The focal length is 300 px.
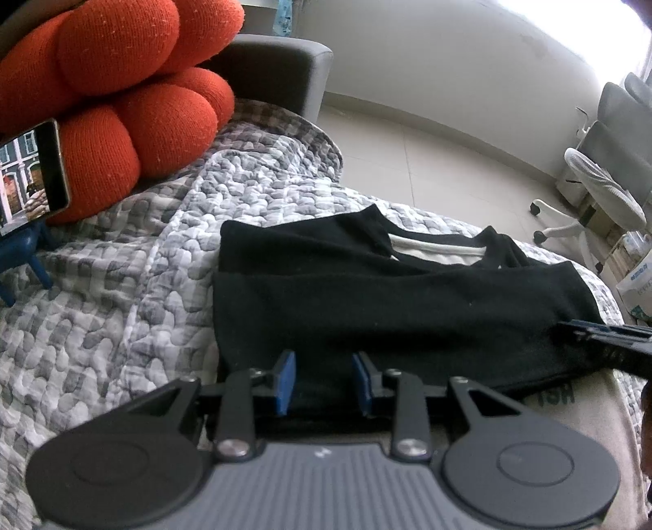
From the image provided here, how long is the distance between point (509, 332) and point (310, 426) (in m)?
0.17

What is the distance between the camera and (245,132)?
37.9 centimetres

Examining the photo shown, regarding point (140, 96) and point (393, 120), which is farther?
point (393, 120)

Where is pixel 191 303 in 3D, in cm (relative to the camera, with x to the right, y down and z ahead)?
(-8.8, 1.1, 19.1)

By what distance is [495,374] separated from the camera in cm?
17.8

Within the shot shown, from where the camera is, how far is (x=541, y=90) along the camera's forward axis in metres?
1.30

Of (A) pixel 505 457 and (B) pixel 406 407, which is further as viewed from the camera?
(B) pixel 406 407

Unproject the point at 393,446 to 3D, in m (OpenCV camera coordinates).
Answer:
(0.016, 0.036, 0.060)

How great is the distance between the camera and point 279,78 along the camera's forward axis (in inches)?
15.21

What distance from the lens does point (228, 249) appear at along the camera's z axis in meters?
0.20

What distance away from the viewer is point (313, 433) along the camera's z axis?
0.15 meters

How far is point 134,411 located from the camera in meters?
0.07

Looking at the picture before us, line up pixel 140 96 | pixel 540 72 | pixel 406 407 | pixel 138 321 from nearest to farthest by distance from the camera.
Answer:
pixel 406 407 < pixel 138 321 < pixel 140 96 < pixel 540 72

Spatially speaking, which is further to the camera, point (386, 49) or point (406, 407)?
point (386, 49)

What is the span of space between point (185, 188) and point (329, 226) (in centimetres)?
15.2

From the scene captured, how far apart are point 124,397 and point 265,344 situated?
0.314 ft

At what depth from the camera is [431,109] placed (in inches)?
64.83

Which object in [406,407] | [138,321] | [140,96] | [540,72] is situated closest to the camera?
[406,407]

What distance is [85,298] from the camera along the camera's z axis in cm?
18.8

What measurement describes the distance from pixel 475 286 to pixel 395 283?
0.08 meters

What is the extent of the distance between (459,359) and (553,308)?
151mm

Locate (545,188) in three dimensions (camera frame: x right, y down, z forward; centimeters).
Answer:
(160.9, -71.2, 167.9)

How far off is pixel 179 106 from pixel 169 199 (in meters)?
0.11
